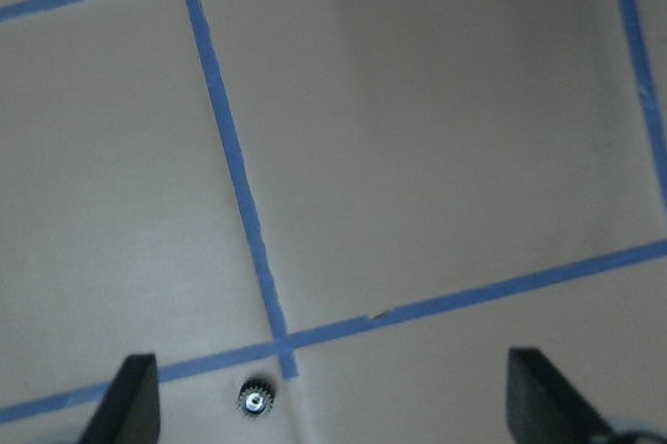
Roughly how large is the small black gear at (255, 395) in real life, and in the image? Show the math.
True span ≈ 2.6 cm
Edge pixels: (251, 417), (260, 378)
Apparent span = √((260 − 251)² + (417 − 378)²) = 40 px
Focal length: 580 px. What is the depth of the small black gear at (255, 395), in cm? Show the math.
Distance from the camera = focal length × true span ÷ apparent span = 580 × 2.6 ÷ 40 = 37.7 cm
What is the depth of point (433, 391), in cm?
35.9
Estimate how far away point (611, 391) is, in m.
0.356
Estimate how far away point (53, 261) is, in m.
0.356
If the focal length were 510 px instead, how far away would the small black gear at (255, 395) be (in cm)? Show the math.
Distance from the camera = focal length × true span ÷ apparent span = 510 × 2.6 ÷ 40 = 33.1 cm
